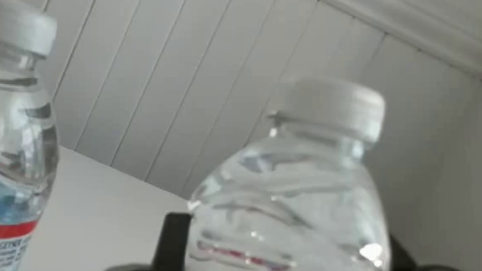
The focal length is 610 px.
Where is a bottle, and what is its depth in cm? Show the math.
Location: (287, 252)
Endpoints: (190, 226), (386, 234)
Span in the image = √((386 − 190)² + (234 − 226)²) = 196 px
Physical span ≈ 4.7 cm
Depth = focal length × physical span / span in the image = 610 × 4.7 / 196 = 14.6 cm
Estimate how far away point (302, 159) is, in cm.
15.9
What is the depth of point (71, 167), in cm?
79.3
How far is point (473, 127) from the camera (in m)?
1.217
